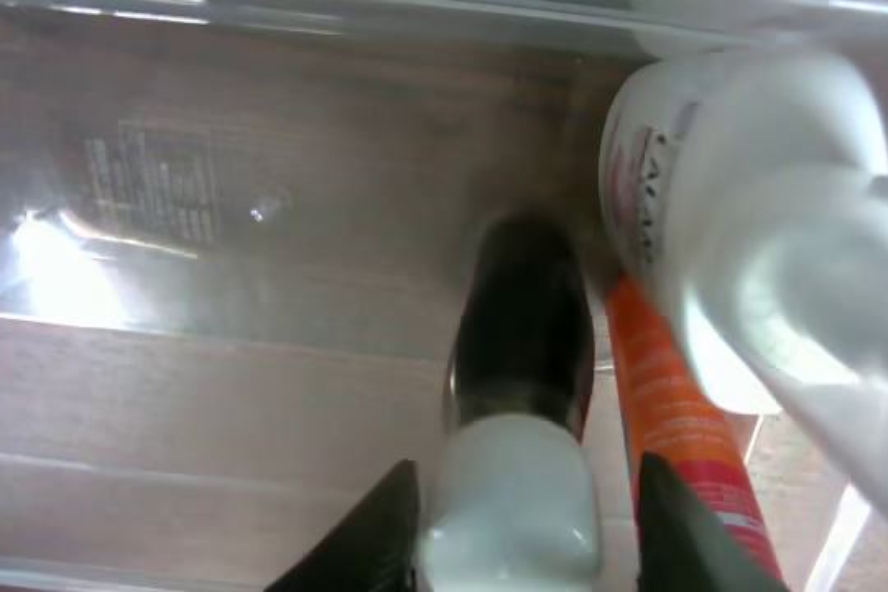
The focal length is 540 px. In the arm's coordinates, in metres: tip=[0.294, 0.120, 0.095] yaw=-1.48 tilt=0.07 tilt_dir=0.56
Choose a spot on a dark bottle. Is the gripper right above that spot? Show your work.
Dark bottle: pixel (517, 336)
Spot straight below the gripper: (507, 489)
Offset right in the image ≈ 0.000 m
Offset up in the image ≈ 0.016 m
Image right, in the arm's axes = (cos(yaw), sin(yaw)) = (cos(-1.48), sin(-1.48)) = (0.091, -0.996)
Image up, in the arm's axes = (-sin(yaw), cos(yaw)) = (0.996, 0.091)
Move = offset right × image right + offset up × image up = 0.000 × (0.091, -0.996) + 0.016 × (0.996, 0.091) = (0.016, 0.001) m
Goal = tip + move = (0.294, 0.120) + (0.016, 0.001) = (0.310, 0.121) m
Distance to move = √(0.016² + 0.001²) = 0.016 m
Lined up (within 0.02 m)? 0.016 < 0.02, so yes
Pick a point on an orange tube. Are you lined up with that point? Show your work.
Orange tube: pixel (678, 410)
Spot straight below the gripper: (507, 489)
Offset right in the image ≈ 0.040 m
Offset up in the image ≈ -0.008 m, after correcting for the viewing angle (in raw pixels, the point is above the landing spot)
Image right, in the arm's axes = (cos(yaw), sin(yaw)) = (cos(-1.48), sin(-1.48)) = (0.091, -0.996)
Image up, in the arm's axes = (-sin(yaw), cos(yaw)) = (0.996, 0.091)
Move = offset right × image right + offset up × image up = 0.040 × (0.091, -0.996) + (-0.008) × (0.996, 0.091) = (-0.004, -0.041) m
Goal = tip + move = (0.294, 0.120) + (-0.004, -0.041) = (0.290, 0.079) m
Distance to move = √((-0.004)² + (-0.041)²) = 0.041 m
Lined up (within 0.02 m)? 0.041 ≥ 0.02, so no
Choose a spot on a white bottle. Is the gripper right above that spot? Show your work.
White bottle: pixel (729, 196)
Spot straight below the gripper: (507, 489)
Offset right in the image ≈ 0.031 m
Offset up in the image ≈ 0.052 m
Image right, in the arm's axes = (cos(yaw), sin(yaw)) = (cos(-1.48), sin(-1.48)) = (0.091, -0.996)
Image up, in the arm's axes = (-sin(yaw), cos(yaw)) = (0.996, 0.091)
Move = offset right × image right + offset up × image up = 0.031 × (0.091, -0.996) + 0.052 × (0.996, 0.091) = (0.055, -0.026) m
Goal = tip + move = (0.294, 0.120) + (0.055, -0.026) = (0.349, 0.094) m
Distance to move = √(0.055² + (-0.026)²) = 0.061 m
Lined up (within 0.02 m)? 0.061 ≥ 0.02, so no
